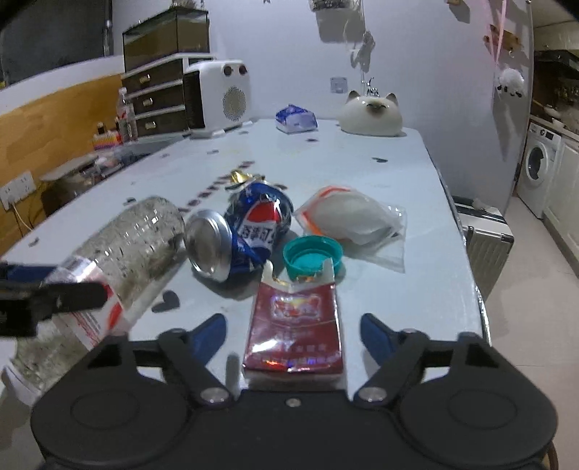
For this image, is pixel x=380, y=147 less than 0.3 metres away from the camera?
Nope
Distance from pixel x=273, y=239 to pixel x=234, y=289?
0.053 metres
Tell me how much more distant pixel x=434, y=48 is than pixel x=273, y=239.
0.347 metres
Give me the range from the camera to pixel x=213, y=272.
0.207 metres
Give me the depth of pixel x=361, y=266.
0.238 metres
